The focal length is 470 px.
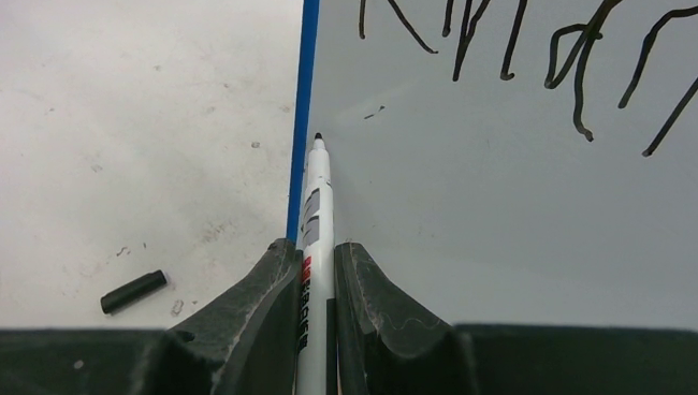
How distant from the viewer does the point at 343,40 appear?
0.552 feet

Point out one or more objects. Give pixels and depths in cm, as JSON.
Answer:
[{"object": "white marker", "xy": [316, 225], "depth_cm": 14.9}]

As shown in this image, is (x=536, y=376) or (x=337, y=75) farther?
(x=337, y=75)

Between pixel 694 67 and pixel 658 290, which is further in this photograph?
pixel 658 290

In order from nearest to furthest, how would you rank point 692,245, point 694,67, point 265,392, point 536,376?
point 536,376 → point 265,392 → point 694,67 → point 692,245

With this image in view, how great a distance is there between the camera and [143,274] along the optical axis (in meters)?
0.31

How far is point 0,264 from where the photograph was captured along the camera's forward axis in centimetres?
31.0

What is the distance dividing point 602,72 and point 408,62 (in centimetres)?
6.2

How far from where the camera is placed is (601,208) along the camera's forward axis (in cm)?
17.7

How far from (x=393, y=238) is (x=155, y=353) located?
18.9 centimetres

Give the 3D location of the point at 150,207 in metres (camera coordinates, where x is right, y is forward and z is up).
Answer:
(-0.149, 0.342, -0.008)

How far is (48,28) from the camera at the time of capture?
0.45 m

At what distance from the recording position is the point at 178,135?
1.251ft

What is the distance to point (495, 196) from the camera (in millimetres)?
188

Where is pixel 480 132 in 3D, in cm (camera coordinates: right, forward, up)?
(4.8, 17.4, 2.4)

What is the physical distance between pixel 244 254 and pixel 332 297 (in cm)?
21.4

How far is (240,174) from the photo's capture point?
0.36 metres

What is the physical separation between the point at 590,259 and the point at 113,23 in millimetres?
477
